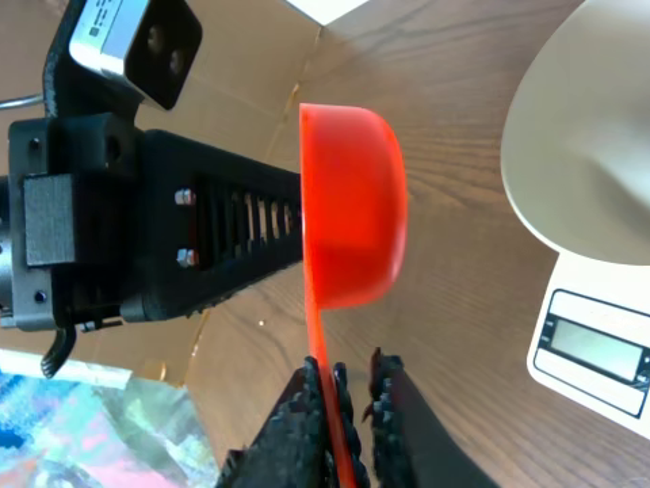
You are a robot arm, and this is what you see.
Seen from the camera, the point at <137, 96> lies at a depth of one hundred seventy-four millimetres.
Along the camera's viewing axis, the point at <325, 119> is one hundred twenty-eight millimetres out.
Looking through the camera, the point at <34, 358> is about eight hundred twelve millimetres away.
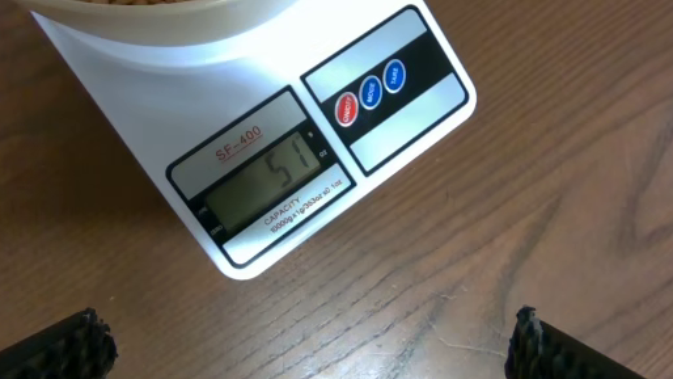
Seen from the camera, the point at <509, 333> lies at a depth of two hundred twenty-six millimetres.
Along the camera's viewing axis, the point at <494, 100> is two hundred thirty-six millimetres out.
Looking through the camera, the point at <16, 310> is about one hundred seventy-nine millimetres away.
